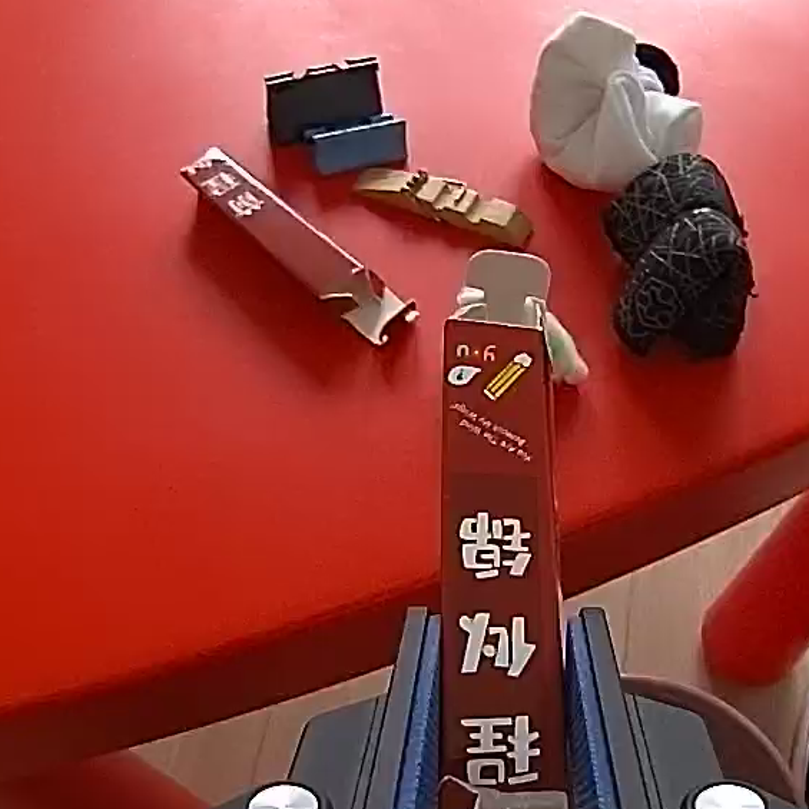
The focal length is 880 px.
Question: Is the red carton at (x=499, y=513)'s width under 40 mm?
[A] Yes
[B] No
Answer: A

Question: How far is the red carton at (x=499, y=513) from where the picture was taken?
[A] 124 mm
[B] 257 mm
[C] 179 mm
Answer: A

